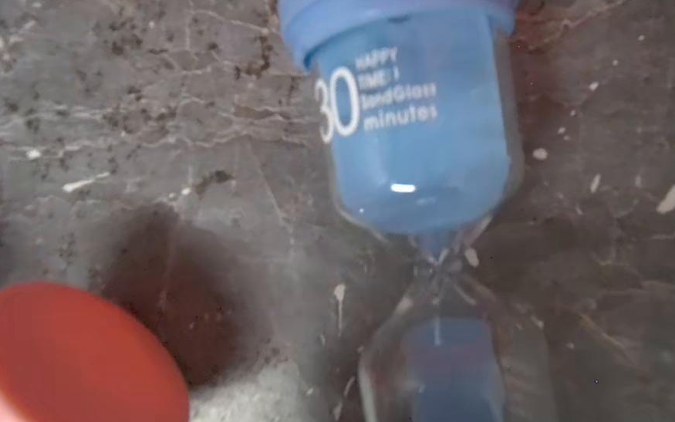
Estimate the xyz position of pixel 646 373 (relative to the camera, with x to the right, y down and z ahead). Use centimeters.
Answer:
(7.3, 3.6, 11.0)

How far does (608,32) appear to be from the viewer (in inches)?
4.34

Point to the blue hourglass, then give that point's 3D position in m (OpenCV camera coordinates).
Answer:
(420,109), at (0.014, -0.015, 0.082)

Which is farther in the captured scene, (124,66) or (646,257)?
(124,66)

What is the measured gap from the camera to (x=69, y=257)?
0.136 meters

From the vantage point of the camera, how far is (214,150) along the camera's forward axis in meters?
0.128

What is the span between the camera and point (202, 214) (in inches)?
5.10

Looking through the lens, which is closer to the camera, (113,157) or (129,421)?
(129,421)

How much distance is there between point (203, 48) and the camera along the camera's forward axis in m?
0.128

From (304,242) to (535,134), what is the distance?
0.059 meters

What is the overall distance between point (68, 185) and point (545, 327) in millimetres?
117

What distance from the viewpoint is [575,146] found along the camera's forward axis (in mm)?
112

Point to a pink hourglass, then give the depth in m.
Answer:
(32,414), 0.093 m

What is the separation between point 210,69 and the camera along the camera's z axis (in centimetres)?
12.8

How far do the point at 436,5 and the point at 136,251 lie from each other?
0.090 m

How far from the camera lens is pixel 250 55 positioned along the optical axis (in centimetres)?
12.6

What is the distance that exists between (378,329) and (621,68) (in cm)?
7.9

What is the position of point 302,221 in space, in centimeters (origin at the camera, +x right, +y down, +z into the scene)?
(-0.7, 0.2, 12.5)
